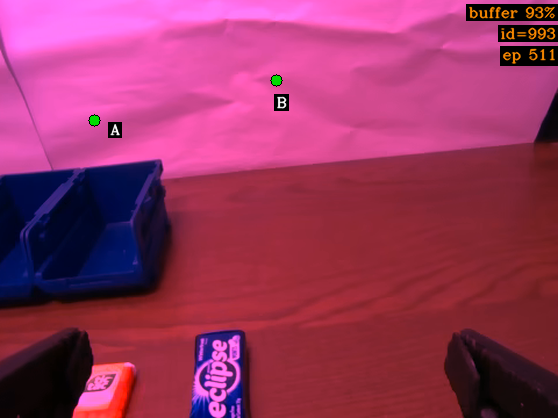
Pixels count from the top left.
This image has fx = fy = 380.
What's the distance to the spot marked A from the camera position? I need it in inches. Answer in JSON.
{"answer_in": 22.1}
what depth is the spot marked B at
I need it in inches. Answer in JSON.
{"answer_in": 22.3}
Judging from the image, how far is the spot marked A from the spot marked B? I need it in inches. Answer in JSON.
{"answer_in": 10.8}
